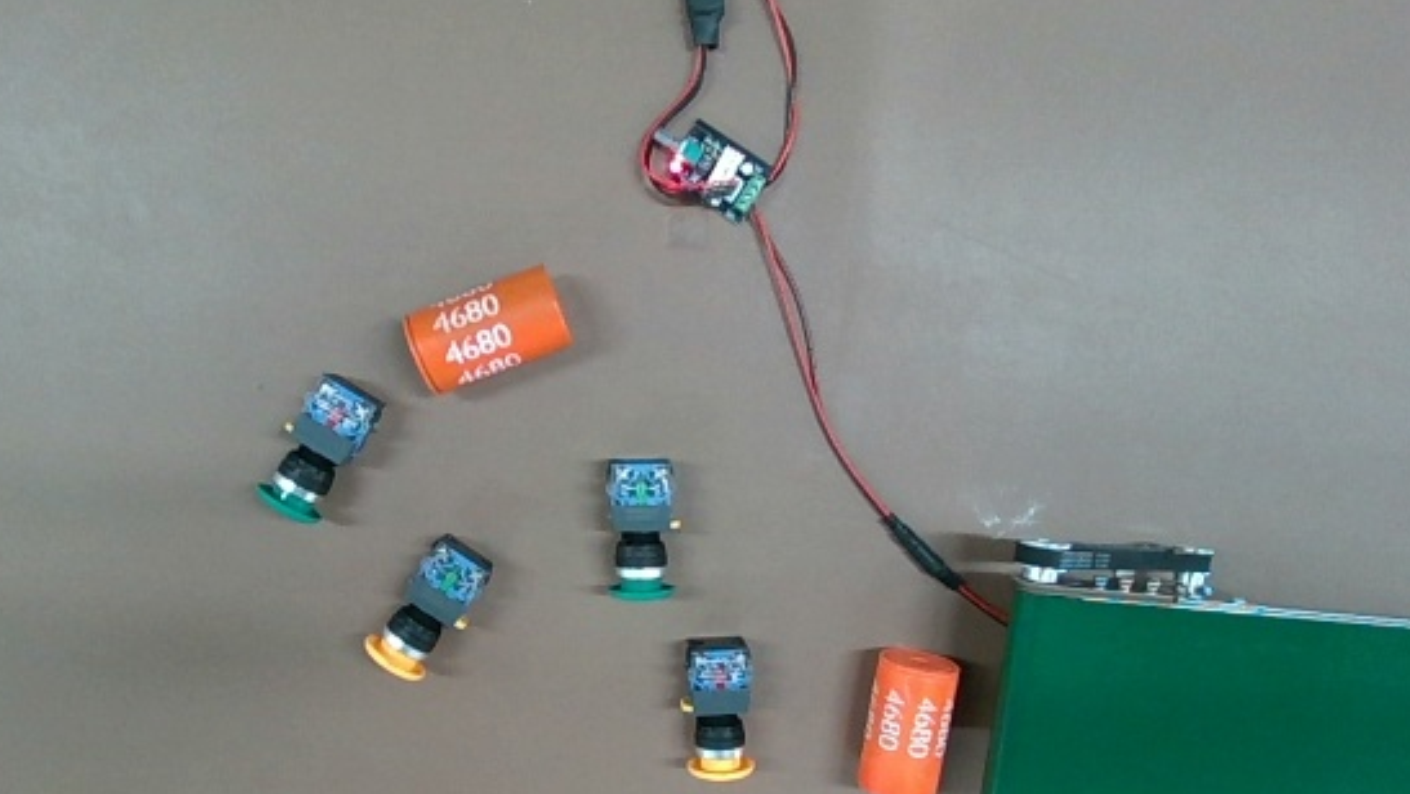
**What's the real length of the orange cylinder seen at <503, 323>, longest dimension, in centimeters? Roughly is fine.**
around 8cm

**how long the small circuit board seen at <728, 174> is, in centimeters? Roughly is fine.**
around 5cm

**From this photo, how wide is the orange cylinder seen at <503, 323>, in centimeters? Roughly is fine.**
around 4cm

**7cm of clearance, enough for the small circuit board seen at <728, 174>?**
yes

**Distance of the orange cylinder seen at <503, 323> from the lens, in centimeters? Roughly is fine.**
around 51cm

